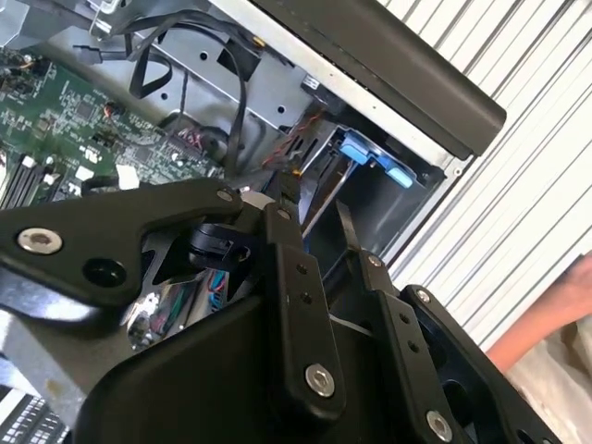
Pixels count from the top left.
Prompt: For this image, is pixel (x=407, y=384) less than 4.1 cm away from the camera?
Options: Yes | No
Response: No

Prompt: whats closer to the camera pixel (x=60, y=126) or pixel (x=324, y=365)
Options: pixel (x=60, y=126) | pixel (x=324, y=365)
Response: pixel (x=324, y=365)

Prompt: closer to camera: pixel (x=542, y=425) or pixel (x=269, y=73)?
Options: pixel (x=542, y=425) | pixel (x=269, y=73)
Response: pixel (x=542, y=425)

Prompt: Checking: how far is pixel (x=454, y=101) from pixel (x=331, y=284)?
Options: 13.0 cm | 6.6 cm | 9.3 cm | 4.7 cm
Response: 13.0 cm

Prompt: What's farther from the viewpoint: pixel (x=331, y=284) or pixel (x=454, y=101)?
Options: pixel (x=454, y=101) | pixel (x=331, y=284)
Response: pixel (x=454, y=101)

Prompt: How far from pixel (x=324, y=365) is pixel (x=60, y=126)?
Options: 20.9 cm | 34.6 cm
Response: 34.6 cm

Prompt: What is the direct line distance between pixel (x=542, y=425) and pixel (x=407, y=384)?
Options: 3.9 cm | 1.9 cm
Response: 3.9 cm

